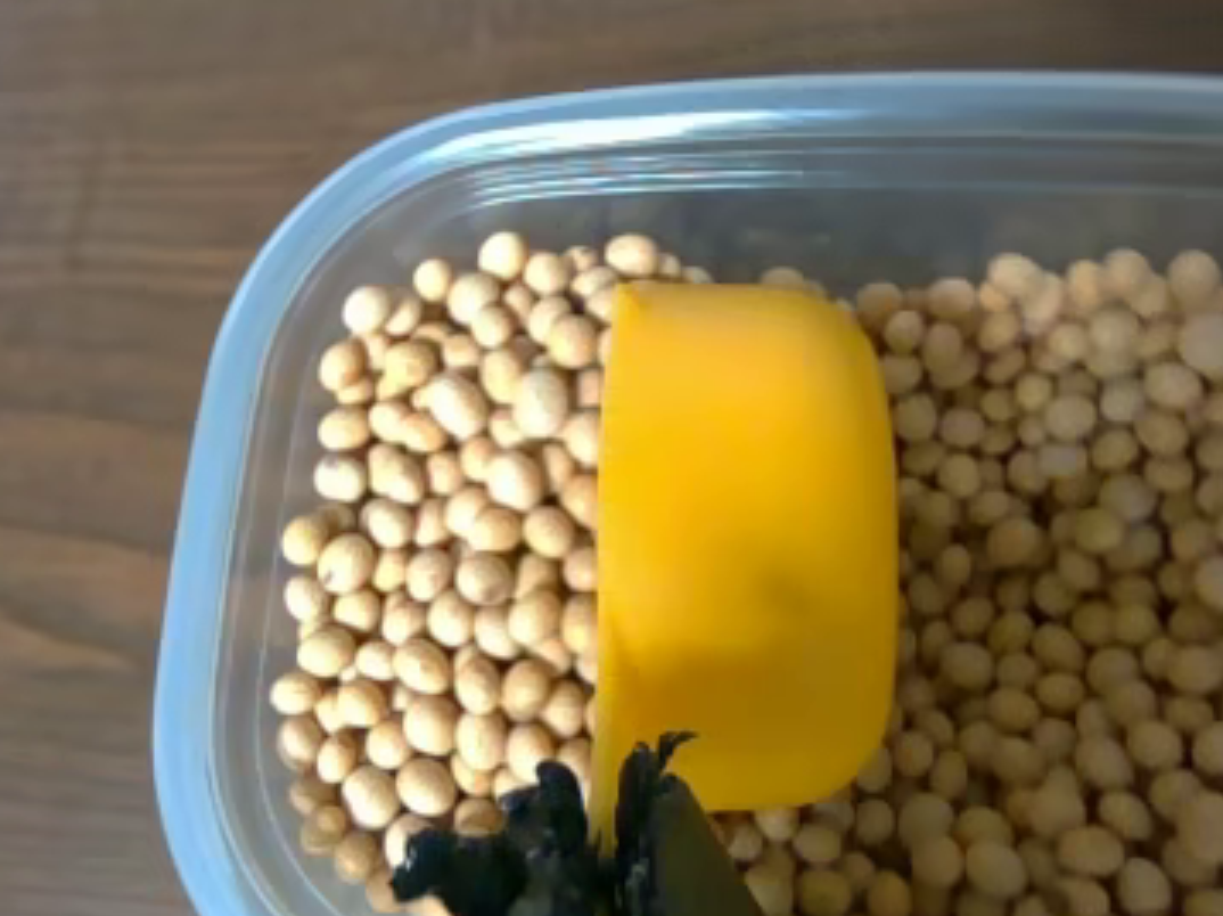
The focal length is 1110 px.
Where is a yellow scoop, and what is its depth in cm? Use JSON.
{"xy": [746, 449], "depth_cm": 11.3}
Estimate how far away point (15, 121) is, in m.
0.250
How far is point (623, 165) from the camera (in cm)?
14.4
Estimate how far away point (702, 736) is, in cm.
10.9
